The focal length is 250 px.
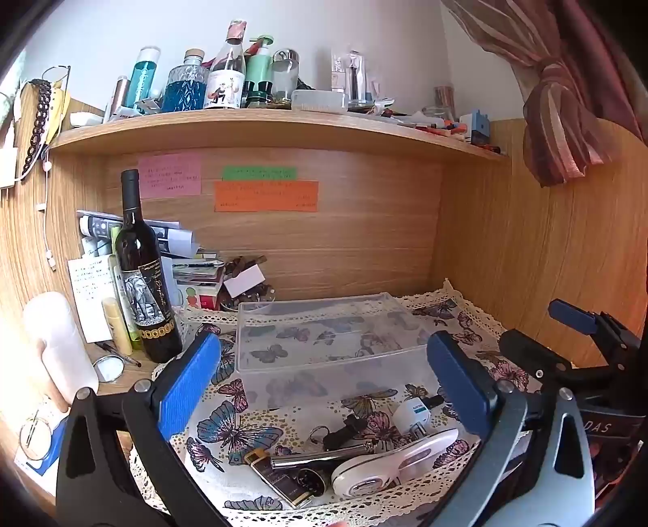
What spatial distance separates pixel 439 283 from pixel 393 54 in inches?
23.61

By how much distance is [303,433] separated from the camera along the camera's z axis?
9.08 inches

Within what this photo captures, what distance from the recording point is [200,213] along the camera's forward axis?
0.441 meters

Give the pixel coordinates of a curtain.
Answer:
[567, 101]

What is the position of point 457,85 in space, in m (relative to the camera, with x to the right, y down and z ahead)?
(0.358, -0.476, 0.475)

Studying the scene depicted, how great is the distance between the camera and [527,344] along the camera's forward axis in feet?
0.318

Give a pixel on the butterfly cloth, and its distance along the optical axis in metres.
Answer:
(227, 430), 0.218 metres

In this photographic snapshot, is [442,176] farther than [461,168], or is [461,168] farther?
[442,176]

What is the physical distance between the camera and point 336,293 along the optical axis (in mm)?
571

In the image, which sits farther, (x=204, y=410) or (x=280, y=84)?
(x=280, y=84)

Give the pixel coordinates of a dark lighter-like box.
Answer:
(280, 478)

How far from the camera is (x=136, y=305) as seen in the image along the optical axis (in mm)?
271

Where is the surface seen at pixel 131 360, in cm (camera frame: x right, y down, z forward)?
(-31.3, 15.9, 28.8)

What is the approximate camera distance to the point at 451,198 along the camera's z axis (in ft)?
1.732

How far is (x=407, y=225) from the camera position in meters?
0.568

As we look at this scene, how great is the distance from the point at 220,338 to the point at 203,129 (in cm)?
31.8

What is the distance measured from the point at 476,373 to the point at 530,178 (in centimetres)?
43.0

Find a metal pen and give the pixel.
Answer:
[320,458]

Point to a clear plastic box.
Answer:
(324, 336)

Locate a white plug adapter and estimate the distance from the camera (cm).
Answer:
[411,413], 22.3 cm

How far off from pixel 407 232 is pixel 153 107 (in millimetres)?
567

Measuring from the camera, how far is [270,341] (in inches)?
15.61

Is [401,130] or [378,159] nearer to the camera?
[401,130]
